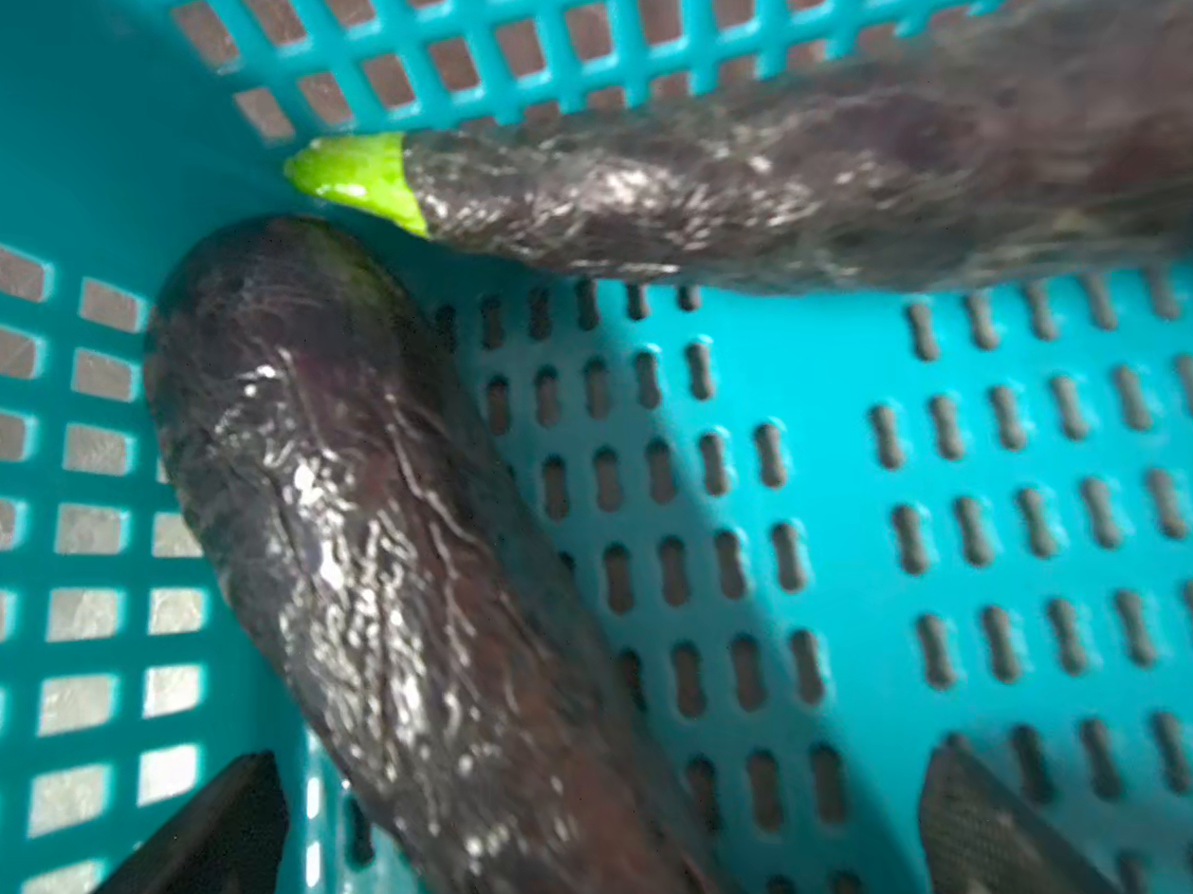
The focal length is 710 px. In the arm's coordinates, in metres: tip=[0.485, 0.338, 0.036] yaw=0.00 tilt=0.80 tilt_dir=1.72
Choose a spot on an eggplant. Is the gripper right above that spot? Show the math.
Eggplant: pixel (397, 587)
Where the gripper would land: (604, 801)
Error right in the image ≈ -0.022 m
Error up in the image ≈ 0.024 m
Image right, in the arm's axes = (cos(yaw), sin(yaw)) = (cos(0.00), sin(0.00)) = (1.000, 0.000)
Image up, in the arm's axes = (-sin(yaw), cos(yaw)) = (0.000, 1.000)
Move = error right × image right + error up × image up = -0.022 × (1.000, 0.000) + 0.024 × (0.000, 1.000) = (-0.022, 0.024) m
New position = tip + move = (0.485, 0.338) + (-0.022, 0.024) = (0.463, 0.362) m
Distance to move = √((-0.022)² + 0.024²) = 0.033 m
Lined up (within 0.02 m)? 0.033 ≥ 0.02, so no
